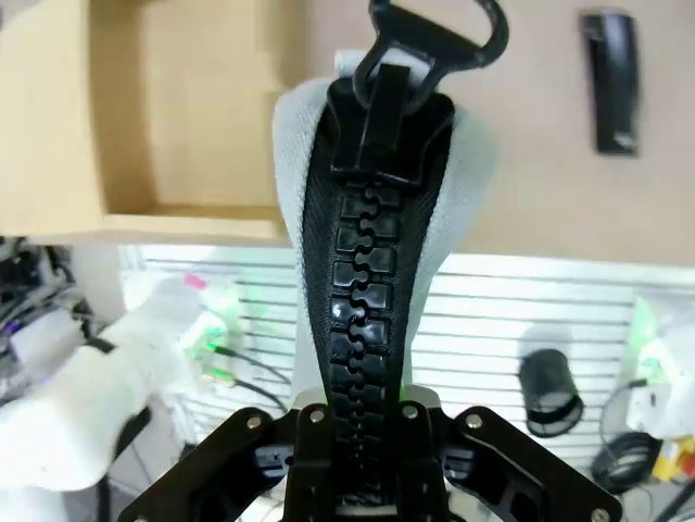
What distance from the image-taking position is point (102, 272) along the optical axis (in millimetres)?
1764

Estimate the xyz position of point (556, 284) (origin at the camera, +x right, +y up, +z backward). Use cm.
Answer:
(27.4, -1.9, -46.8)

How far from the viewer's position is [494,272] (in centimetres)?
48.3

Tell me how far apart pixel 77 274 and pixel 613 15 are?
2331mm

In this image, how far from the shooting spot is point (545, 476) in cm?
7.8

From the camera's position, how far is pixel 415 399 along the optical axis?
105 millimetres

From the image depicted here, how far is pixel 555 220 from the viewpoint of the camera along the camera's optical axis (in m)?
0.312

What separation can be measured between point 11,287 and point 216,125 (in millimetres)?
1953

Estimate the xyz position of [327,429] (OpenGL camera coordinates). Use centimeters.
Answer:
(-0.5, -4.0, -9.4)

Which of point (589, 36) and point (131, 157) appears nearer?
point (589, 36)

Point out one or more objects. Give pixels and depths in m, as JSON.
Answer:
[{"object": "pencil case", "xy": [463, 163], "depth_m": 0.094}]

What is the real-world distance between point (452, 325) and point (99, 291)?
195.5 centimetres

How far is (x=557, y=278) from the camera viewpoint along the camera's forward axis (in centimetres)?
46.5

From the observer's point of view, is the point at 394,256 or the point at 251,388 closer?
the point at 394,256

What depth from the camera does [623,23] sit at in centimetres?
21.8

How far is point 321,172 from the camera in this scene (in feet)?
0.299

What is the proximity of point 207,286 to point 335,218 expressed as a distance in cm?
54.0

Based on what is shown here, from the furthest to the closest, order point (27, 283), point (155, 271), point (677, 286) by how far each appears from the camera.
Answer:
1. point (27, 283)
2. point (155, 271)
3. point (677, 286)
